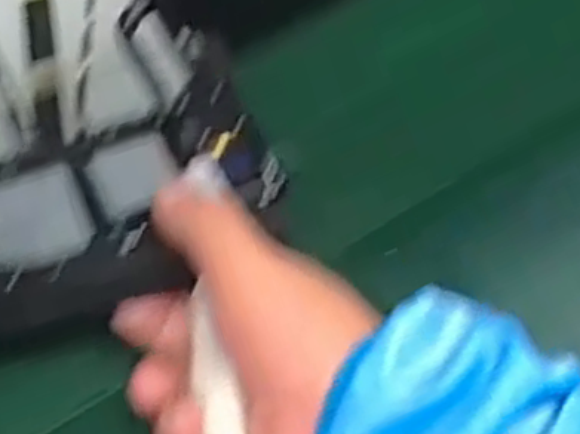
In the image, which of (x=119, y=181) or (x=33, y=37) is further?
(x=33, y=37)

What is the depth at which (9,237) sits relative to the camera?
363 millimetres

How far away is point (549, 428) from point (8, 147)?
0.222 meters

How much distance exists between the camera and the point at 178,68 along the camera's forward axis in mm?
414

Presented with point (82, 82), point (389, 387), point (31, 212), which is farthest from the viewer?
point (82, 82)

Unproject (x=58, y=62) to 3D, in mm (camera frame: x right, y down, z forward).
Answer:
(-99, -66, 421)

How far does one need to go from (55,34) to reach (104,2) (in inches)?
1.11

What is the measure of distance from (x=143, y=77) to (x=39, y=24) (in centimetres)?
6.3

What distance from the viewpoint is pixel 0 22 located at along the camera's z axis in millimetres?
431

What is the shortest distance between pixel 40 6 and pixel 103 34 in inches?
1.51

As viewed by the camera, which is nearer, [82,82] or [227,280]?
[227,280]

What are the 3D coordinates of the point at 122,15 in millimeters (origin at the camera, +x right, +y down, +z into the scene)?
(-74, -89, 435)

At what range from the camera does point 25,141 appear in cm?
39.0

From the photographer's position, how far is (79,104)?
1.327 feet

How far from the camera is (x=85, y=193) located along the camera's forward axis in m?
0.377

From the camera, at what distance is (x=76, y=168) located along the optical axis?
15.10 inches

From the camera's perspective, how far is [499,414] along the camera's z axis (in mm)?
279

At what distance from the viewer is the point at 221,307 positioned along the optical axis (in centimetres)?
33.7

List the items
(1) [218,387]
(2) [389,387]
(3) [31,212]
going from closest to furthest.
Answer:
(2) [389,387], (1) [218,387], (3) [31,212]

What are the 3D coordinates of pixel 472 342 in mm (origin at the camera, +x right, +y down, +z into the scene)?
(52, 35, 297)

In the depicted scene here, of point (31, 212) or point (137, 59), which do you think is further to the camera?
point (137, 59)

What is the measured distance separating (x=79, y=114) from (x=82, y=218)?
2.09 inches

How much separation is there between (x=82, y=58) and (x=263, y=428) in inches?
7.19
